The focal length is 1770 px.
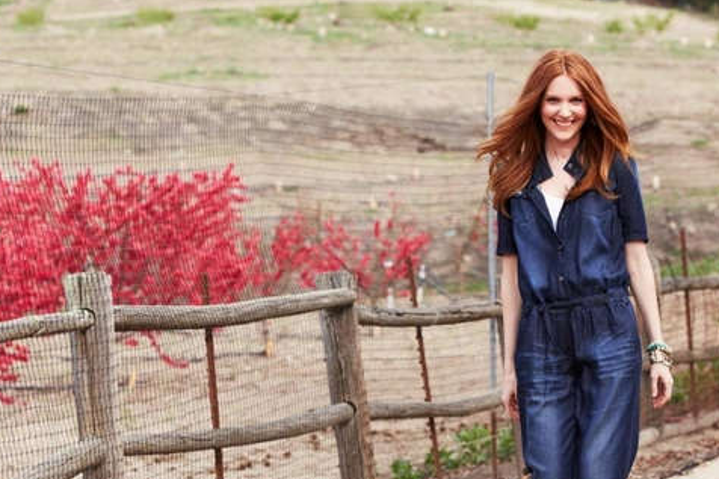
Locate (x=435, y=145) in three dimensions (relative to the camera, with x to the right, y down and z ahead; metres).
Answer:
(1.27, -1.56, 29.55)

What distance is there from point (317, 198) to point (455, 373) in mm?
6747

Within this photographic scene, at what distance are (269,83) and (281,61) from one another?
3.24 m

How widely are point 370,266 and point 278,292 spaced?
2.79 meters

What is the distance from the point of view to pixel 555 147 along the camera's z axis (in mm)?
6227

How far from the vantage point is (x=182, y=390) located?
49.6 ft

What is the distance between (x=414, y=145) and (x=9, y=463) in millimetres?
17743

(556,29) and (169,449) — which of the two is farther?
(556,29)

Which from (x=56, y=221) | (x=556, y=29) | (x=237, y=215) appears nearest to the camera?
(x=56, y=221)

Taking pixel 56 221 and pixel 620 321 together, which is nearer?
pixel 620 321

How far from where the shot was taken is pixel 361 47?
4149 cm

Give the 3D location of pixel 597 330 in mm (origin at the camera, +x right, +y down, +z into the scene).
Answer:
(815, 310, 6039)

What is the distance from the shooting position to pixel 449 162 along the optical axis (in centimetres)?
2939

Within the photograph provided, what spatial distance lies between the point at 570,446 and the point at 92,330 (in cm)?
231

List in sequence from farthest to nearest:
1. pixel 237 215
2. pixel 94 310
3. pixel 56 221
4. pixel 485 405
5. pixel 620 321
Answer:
pixel 237 215
pixel 56 221
pixel 485 405
pixel 94 310
pixel 620 321

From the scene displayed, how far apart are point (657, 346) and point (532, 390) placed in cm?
52

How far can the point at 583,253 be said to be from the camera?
19.9 ft

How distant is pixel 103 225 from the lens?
49.3 feet

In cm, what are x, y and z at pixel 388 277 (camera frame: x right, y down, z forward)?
(34, 43, 2029)

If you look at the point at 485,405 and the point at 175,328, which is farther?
the point at 485,405

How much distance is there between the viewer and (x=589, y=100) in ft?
20.2

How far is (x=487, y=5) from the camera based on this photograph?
52880 mm

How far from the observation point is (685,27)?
177 feet
